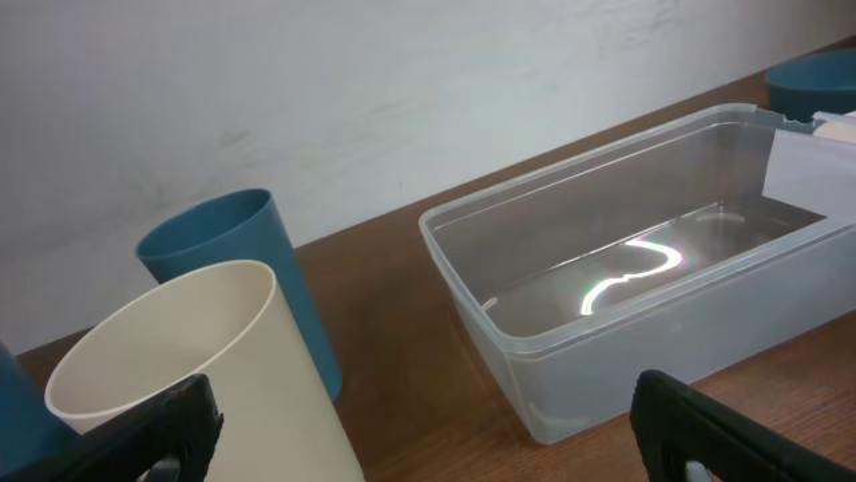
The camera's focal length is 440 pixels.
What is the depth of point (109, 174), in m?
0.535
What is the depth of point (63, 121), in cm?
50.2
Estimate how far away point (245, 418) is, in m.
0.165
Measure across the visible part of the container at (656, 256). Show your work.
True size ≈ 20.0 cm
Edges: (618, 142), (716, 370)
Size in pixels = √((716 - 618)² + (370 - 142)²) = 248 px
